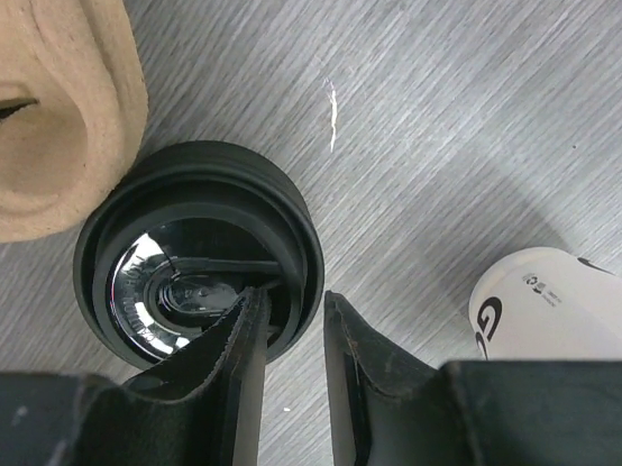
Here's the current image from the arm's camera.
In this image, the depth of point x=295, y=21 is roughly 165mm.
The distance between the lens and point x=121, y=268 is 142mm.
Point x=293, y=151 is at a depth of 184mm.
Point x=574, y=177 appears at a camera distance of 198mm.
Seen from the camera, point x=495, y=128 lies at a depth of 187mm.
